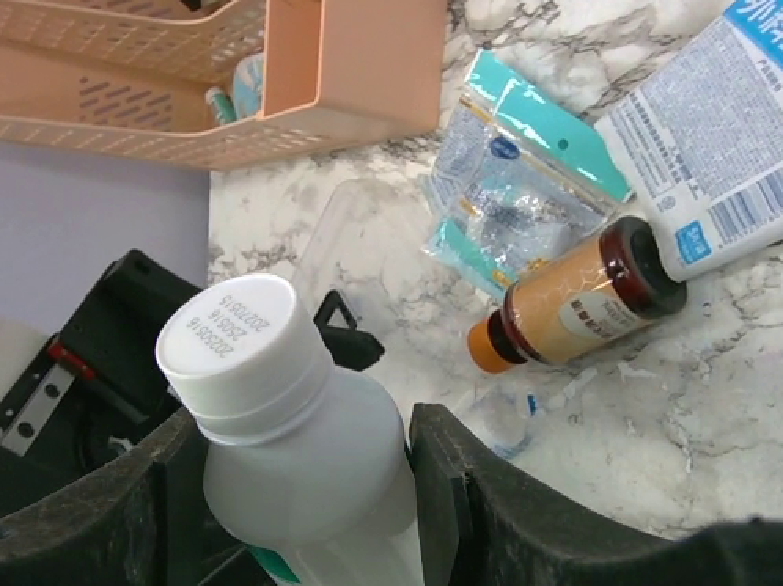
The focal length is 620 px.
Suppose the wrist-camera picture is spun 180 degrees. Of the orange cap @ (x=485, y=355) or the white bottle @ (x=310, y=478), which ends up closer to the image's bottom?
the orange cap

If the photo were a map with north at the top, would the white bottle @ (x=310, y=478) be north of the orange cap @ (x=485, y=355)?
no

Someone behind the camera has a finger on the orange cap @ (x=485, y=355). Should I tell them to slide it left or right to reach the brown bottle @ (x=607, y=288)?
right

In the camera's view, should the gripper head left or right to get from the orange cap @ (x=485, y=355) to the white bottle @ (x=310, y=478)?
left

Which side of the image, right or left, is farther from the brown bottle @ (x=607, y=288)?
left

